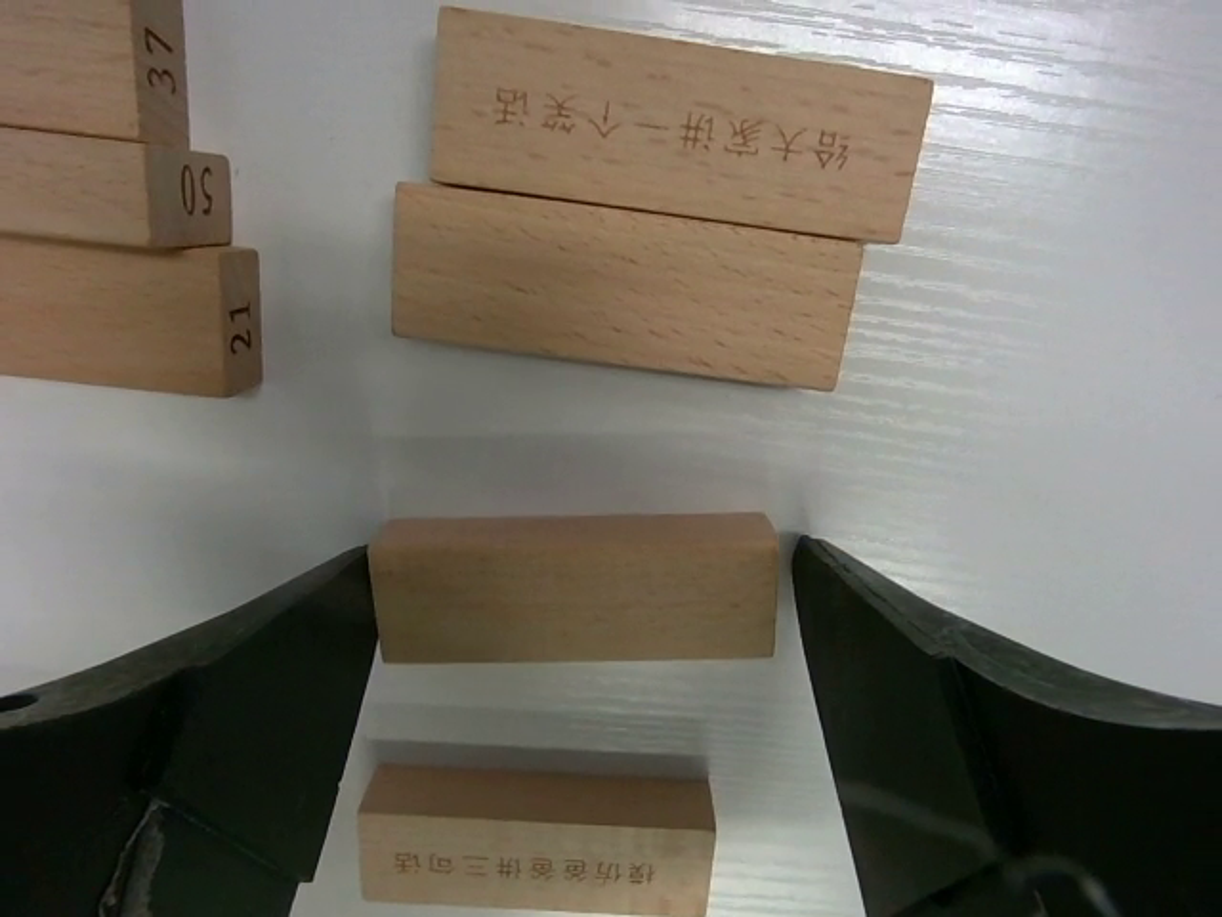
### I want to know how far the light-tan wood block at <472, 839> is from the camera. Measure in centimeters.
15.7 centimeters

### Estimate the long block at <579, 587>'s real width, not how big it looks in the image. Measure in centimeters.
2.7 centimeters

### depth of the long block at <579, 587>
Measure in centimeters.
13.9 centimeters

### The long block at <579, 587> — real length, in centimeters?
7.4 centimeters

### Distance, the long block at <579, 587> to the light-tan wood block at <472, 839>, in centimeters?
6.3 centimeters

